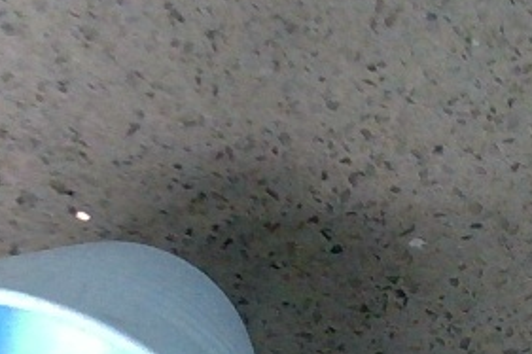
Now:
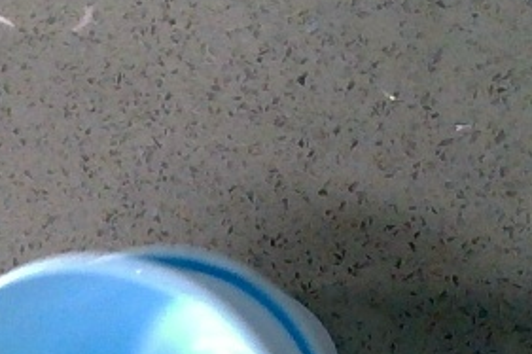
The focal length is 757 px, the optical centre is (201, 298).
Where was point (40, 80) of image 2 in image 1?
out of view
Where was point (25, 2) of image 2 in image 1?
out of view
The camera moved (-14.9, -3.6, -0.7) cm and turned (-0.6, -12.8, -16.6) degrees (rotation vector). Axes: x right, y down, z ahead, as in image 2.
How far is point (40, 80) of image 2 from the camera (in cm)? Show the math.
Same point in image 1: out of view, so can't triangulate
Estimated depth ≈ 26.6 cm
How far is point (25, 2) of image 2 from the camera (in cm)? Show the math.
Same point in image 1: out of view, so can't triangulate
Estimated depth ≈ 26.9 cm
